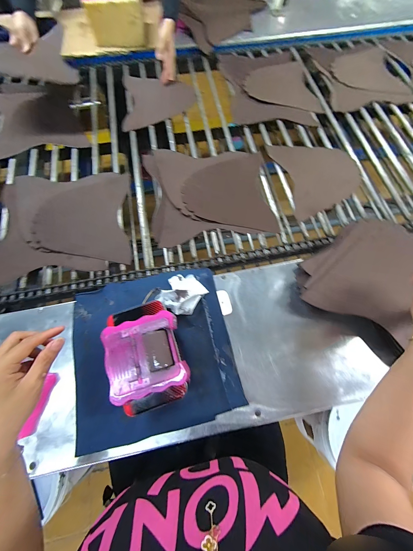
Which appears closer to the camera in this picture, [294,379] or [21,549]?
[21,549]

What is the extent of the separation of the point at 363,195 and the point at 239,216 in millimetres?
336

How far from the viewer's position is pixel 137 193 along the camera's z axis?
1.926ft

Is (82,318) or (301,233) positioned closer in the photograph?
(82,318)

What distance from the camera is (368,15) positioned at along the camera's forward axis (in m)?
0.87

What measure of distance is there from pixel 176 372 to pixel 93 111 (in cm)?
81.8

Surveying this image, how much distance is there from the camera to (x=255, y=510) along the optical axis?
204 millimetres

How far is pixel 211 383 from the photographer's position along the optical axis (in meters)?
0.42

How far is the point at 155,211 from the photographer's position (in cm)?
55.8

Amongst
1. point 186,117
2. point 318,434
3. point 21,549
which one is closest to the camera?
point 21,549

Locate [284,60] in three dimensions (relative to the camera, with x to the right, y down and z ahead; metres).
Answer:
(0.278, -0.762, 0.777)

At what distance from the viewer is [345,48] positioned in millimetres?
839

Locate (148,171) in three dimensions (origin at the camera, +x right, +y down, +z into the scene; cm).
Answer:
(-15.7, -28.2, 59.6)

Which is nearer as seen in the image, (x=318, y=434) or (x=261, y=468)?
(x=261, y=468)

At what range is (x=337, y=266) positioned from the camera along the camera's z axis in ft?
1.52

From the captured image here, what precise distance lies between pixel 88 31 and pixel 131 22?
17.3 centimetres

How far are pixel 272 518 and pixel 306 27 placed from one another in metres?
1.45

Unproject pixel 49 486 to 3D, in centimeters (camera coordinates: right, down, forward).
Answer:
(-45.9, 61.8, 64.2)

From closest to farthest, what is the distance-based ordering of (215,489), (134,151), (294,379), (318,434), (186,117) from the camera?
(215,489)
(294,379)
(134,151)
(186,117)
(318,434)

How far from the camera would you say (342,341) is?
44.9 cm

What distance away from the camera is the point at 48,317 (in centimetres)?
45.4

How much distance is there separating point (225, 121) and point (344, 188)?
0.42 metres

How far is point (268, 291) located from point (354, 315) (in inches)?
6.67
